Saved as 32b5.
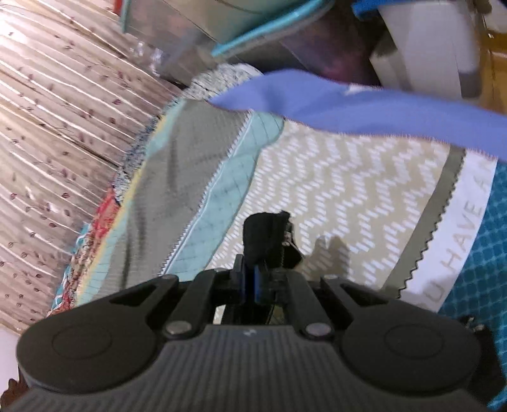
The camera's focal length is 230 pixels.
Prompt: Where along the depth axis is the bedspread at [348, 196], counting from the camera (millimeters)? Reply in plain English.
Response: About 272 millimeters.

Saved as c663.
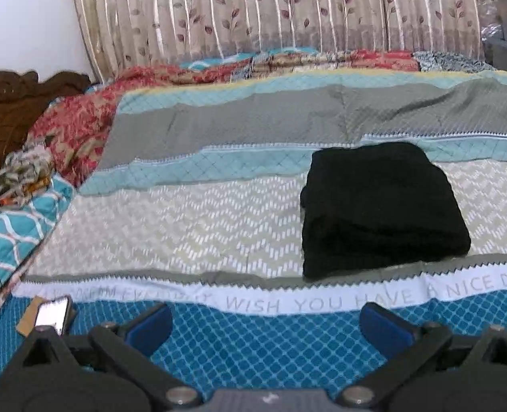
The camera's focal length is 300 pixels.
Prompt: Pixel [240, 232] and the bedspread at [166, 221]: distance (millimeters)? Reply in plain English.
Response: approx 152 millimeters

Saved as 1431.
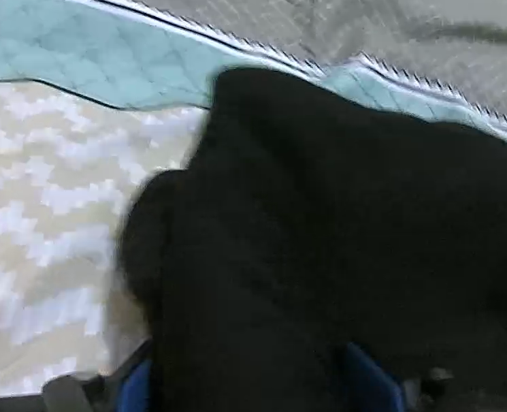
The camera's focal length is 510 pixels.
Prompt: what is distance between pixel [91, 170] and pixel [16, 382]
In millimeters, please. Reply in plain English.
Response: I get 116 millimeters.

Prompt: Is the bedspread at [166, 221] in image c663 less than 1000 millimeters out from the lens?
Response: yes

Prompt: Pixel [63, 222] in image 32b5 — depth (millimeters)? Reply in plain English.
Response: Its depth is about 1007 millimeters.

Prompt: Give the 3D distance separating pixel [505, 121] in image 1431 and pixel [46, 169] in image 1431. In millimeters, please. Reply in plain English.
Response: Close to 337 millimeters.

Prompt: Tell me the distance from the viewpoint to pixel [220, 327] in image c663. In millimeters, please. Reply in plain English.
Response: About 299 millimeters.

